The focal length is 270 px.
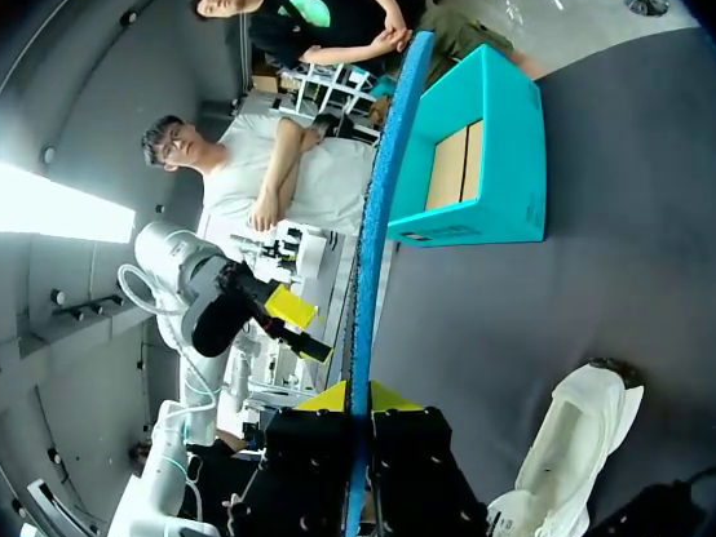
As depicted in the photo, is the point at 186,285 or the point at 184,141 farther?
the point at 184,141

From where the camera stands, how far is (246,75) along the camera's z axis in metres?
3.629

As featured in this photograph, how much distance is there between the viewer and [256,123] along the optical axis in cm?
89.5

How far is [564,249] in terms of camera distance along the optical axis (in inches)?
11.06

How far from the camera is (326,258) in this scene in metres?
1.747

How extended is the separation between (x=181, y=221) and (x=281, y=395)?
3.706 meters

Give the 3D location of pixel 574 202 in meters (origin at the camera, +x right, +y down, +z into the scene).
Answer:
(0.288, -0.094, 0.270)

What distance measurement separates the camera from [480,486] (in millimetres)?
280

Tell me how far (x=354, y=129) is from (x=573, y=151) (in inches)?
140.35

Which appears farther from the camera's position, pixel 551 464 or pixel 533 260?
pixel 533 260

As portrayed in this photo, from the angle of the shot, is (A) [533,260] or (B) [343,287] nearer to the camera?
(A) [533,260]

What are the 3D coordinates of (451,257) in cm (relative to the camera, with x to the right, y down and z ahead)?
(18.8, -2.3, 52.3)

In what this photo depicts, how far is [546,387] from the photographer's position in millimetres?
256

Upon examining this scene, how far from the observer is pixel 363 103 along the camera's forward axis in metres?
3.875

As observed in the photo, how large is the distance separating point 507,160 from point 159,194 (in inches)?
191.88

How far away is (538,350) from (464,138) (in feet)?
1.566

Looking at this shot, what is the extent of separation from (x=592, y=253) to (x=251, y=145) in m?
1.020

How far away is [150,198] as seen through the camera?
10.778 ft

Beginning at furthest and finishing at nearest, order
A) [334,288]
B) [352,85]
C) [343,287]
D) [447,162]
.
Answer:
[352,85]
[334,288]
[343,287]
[447,162]

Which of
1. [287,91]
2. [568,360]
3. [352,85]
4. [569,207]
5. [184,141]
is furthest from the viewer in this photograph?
[287,91]

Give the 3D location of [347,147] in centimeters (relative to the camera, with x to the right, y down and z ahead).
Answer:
(-4.1, -44.8, 93.7)

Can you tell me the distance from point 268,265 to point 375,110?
112.82 inches

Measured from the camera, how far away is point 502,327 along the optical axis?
0.361m
